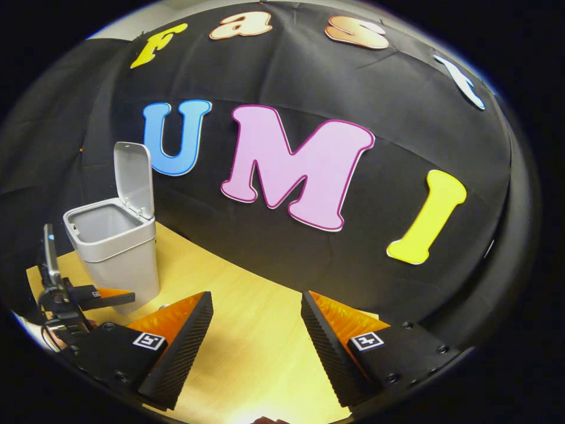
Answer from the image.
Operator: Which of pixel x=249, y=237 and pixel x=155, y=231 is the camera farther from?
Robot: Pixel x=249, y=237
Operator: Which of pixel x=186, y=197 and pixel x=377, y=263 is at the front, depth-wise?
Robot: Pixel x=377, y=263
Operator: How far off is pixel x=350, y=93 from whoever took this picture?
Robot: Approximately 33.4 centimeters
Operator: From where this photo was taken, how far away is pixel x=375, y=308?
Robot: Approximately 54.1 centimeters
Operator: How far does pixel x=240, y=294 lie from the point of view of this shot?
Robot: Approximately 56.2 centimeters
